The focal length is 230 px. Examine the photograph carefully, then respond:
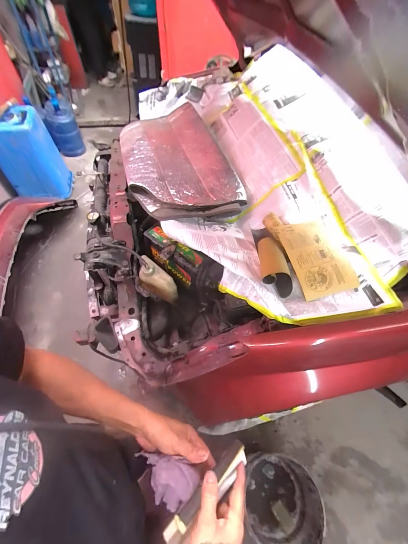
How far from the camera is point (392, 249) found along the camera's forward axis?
0.585 meters

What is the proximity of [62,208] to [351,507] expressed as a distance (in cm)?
262.3

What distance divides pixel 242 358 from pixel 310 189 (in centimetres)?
53.4

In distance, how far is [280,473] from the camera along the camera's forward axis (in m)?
0.988

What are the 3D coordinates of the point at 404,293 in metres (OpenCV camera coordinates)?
(0.501, 0.053, 0.572)

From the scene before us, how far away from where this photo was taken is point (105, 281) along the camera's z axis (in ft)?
2.693

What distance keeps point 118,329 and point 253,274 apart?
502mm

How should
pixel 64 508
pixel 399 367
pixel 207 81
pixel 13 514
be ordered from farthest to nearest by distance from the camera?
pixel 207 81 → pixel 399 367 → pixel 64 508 → pixel 13 514

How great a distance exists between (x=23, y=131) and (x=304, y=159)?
1.943 meters

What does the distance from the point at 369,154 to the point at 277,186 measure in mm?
276

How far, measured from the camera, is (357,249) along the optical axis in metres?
0.617

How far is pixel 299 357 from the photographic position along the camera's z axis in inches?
19.82

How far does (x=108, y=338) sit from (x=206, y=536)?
0.588m

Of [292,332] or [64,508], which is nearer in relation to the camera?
[64,508]

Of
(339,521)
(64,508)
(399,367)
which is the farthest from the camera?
(339,521)

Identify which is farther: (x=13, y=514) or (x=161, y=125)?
(x=161, y=125)

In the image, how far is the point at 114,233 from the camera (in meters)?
0.772

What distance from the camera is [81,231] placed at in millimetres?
1911

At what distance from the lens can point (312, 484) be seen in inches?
35.42

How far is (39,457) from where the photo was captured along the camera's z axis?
221 mm

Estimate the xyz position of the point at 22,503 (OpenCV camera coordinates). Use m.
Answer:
(-0.150, 0.191, 0.189)

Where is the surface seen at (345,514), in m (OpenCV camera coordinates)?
(0.626, 1.076, 1.012)

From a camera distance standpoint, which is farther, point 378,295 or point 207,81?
point 207,81
